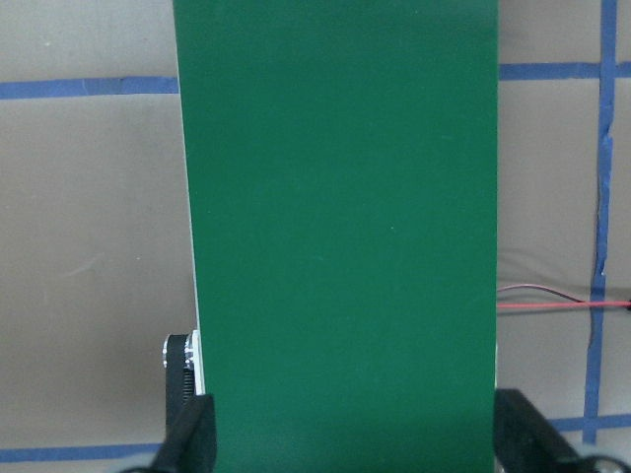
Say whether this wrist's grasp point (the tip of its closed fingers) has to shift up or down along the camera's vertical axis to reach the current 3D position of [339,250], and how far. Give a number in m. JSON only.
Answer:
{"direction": "up", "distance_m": 0.052}

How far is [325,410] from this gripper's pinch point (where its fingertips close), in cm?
7.8

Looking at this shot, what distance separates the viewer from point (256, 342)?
224 millimetres

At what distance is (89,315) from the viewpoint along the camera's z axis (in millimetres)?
293

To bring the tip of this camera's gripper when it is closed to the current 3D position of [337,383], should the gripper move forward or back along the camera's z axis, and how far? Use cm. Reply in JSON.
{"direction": "forward", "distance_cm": 7.0}

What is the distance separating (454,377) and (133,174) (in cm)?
21.9

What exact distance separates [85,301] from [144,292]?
0.125 feet

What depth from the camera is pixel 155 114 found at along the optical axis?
0.278m

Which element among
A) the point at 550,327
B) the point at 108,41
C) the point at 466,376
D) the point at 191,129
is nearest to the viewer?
the point at 191,129

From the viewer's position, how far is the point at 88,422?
0.990 ft

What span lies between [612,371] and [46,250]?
381mm

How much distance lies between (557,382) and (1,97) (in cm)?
40.0

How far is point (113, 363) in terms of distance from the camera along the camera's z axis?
0.975 feet

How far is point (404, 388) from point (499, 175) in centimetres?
14.7

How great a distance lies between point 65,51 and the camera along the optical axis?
0.271 m

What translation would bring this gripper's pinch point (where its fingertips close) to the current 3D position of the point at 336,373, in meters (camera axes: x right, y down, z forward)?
(-0.003, 0.010, 0.069)

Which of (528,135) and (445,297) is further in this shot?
(528,135)

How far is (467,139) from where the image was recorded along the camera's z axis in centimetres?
21.3

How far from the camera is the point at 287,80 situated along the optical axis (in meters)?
0.208

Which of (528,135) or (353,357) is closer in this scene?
(353,357)

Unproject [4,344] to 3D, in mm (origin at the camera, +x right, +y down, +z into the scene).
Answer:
(-205, 72, 293)

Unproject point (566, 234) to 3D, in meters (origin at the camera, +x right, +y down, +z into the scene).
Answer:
(0.159, 0.000, 0.295)

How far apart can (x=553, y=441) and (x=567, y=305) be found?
0.216 m

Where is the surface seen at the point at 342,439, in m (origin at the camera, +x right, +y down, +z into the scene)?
(0.011, 0.106, 0.234)

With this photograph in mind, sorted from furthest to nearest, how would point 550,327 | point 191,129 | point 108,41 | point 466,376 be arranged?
point 550,327 > point 108,41 > point 466,376 > point 191,129

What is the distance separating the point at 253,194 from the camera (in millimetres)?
214

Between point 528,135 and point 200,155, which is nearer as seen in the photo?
point 200,155
